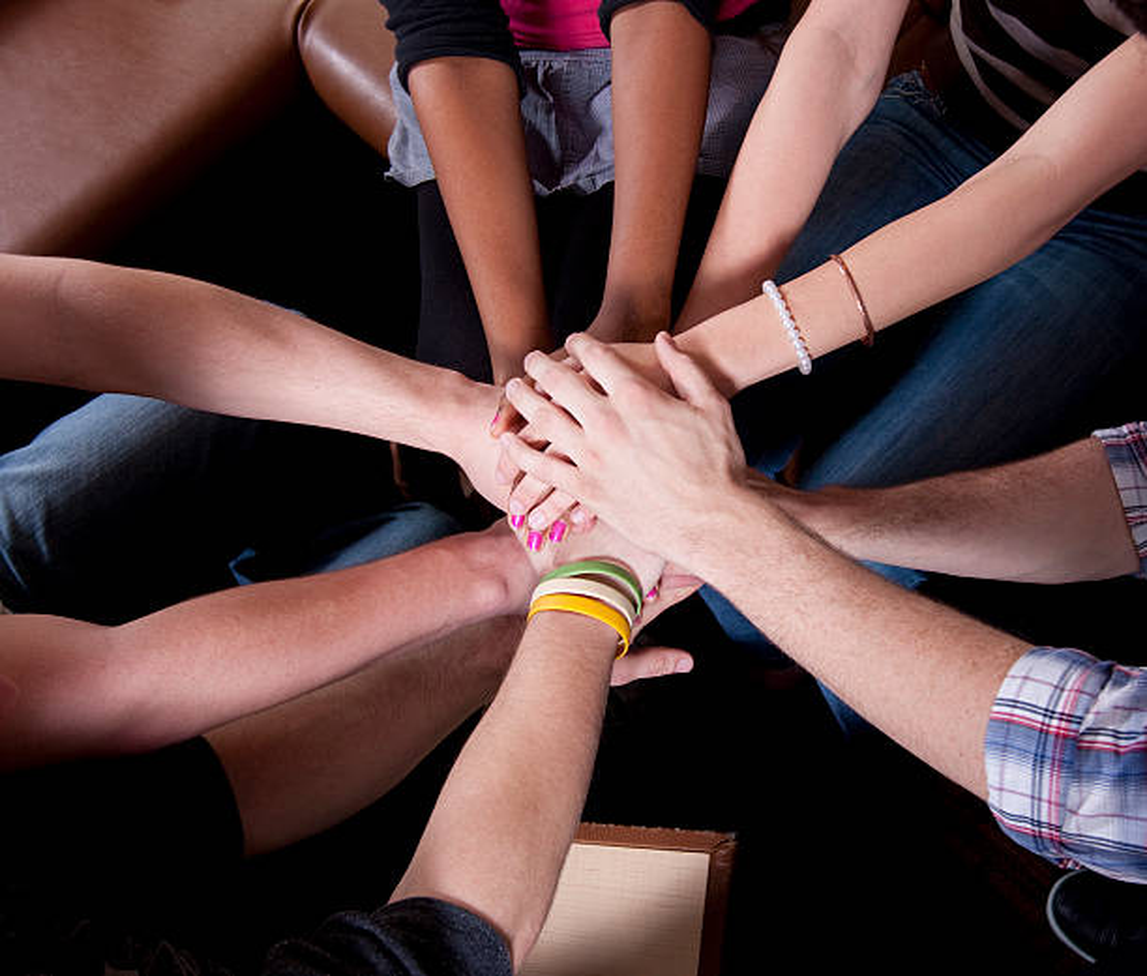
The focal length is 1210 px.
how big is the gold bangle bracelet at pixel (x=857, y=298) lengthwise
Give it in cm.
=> 6.2
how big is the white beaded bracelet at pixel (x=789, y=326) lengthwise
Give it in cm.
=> 6.4
